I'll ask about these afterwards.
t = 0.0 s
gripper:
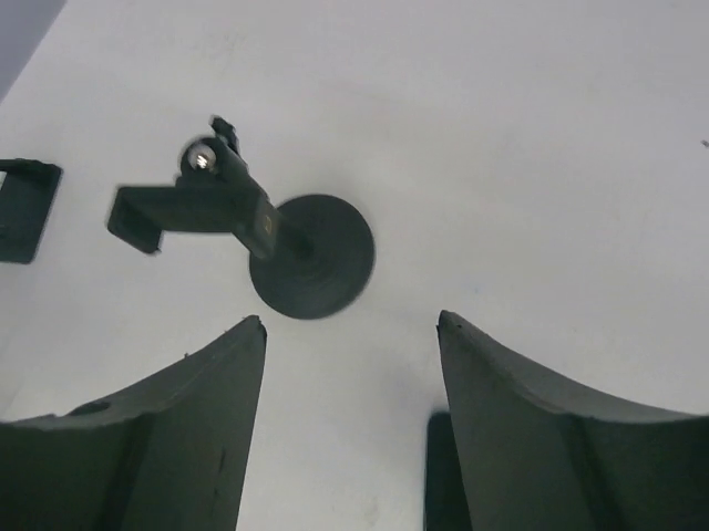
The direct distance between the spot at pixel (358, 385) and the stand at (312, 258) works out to 11.1 centimeters.
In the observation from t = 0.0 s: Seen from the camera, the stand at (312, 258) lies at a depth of 36.5 centimeters.
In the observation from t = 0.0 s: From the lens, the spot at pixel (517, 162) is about 36.7 centimeters away.
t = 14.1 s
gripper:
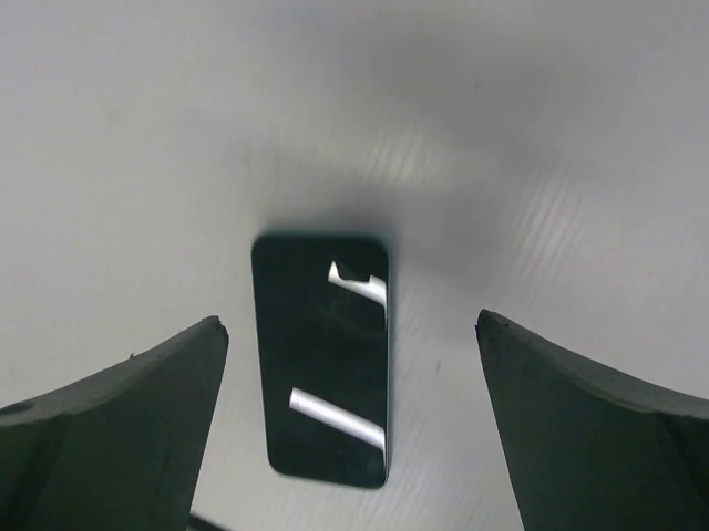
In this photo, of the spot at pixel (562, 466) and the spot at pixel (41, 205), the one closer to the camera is the spot at pixel (562, 466).
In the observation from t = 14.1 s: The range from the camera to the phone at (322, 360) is 23.3 centimeters.
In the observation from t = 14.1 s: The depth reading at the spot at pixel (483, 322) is 14.4 centimeters.
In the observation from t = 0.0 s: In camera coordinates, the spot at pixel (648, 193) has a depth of 33.8 centimeters.
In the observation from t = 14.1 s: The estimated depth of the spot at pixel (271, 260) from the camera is 22.6 centimeters.
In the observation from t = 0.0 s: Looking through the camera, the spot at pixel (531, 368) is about 9.3 centimeters away.
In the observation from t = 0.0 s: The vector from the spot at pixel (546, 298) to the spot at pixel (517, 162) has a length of 11.9 centimeters.
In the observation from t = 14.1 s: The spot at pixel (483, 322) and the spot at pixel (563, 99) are 11.3 centimeters apart.
